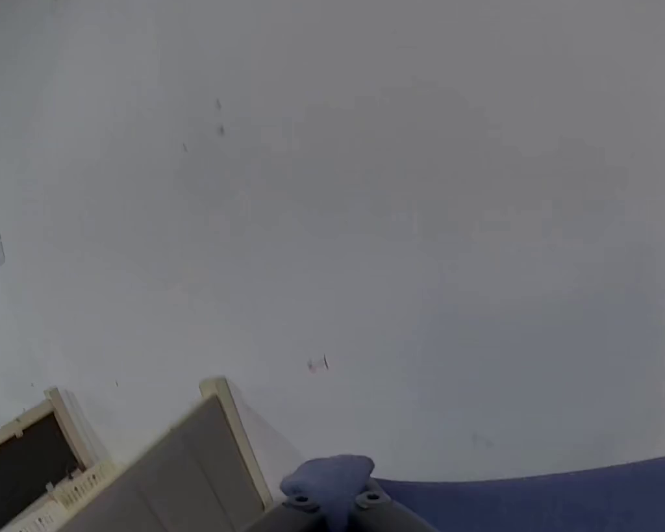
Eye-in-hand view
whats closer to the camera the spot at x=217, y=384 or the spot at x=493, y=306 the spot at x=493, y=306
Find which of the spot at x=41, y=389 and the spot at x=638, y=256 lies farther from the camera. the spot at x=41, y=389
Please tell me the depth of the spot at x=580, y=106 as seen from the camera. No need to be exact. approximately 53 cm
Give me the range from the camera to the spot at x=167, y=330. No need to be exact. approximately 89 cm
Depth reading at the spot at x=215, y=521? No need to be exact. approximately 66 cm
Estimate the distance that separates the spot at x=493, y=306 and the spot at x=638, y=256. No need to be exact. approximately 30 cm
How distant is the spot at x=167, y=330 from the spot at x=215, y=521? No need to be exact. approximately 49 cm
